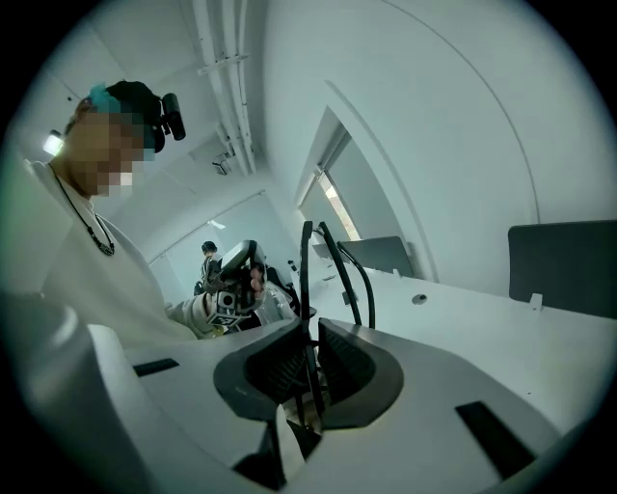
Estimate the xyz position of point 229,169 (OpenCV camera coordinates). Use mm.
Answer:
(-1490, -1433, 2290)

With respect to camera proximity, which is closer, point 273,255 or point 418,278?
point 418,278

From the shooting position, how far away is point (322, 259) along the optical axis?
2193 millimetres

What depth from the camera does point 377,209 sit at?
1.039 m

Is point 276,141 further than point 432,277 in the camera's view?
Yes

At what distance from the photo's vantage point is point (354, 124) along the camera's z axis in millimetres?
551

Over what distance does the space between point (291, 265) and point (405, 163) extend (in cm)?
224.5

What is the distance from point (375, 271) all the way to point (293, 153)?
1307 mm

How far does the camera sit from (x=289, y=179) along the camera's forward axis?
5.990 feet

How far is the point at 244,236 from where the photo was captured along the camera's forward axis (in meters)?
2.474

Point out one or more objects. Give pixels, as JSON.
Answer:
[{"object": "glasses", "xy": [306, 271]}]

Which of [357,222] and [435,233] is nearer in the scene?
[435,233]

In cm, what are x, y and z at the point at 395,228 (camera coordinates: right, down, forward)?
(60.8, -13.7, 95.7)

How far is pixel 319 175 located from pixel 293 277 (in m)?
1.406

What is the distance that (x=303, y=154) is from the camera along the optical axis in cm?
115.0

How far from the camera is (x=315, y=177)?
4.985 ft

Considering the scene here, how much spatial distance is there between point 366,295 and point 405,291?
0.217 m

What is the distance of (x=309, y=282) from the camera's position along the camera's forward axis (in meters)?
1.497
